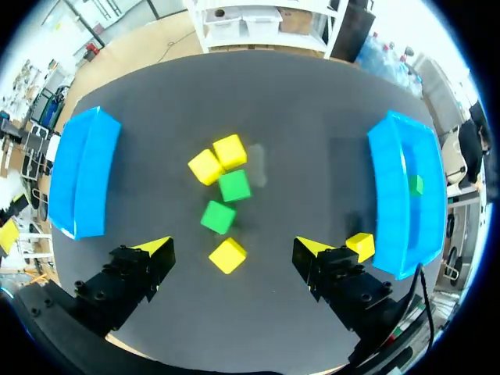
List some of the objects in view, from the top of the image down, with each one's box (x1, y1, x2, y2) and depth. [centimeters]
yellow cube: [213, 134, 247, 170]; 18.7 cm
yellow cube: [188, 149, 225, 186]; 18.7 cm
green cube: [219, 170, 252, 202]; 18.0 cm
green cube: [201, 201, 236, 235]; 17.3 cm
yellow cube: [346, 233, 375, 262]; 15.2 cm
yellow cube: [209, 238, 247, 274]; 16.3 cm

